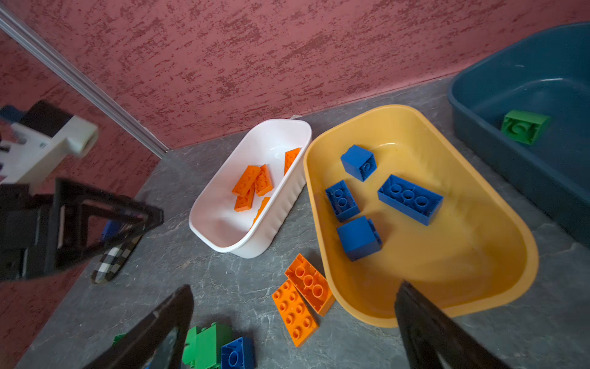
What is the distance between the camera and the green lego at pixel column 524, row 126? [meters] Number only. 0.237
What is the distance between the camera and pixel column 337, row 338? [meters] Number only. 0.225
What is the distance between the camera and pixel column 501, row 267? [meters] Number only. 0.180
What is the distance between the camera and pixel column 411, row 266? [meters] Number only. 0.229
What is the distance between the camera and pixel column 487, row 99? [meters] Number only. 0.291
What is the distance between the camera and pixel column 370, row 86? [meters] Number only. 0.443
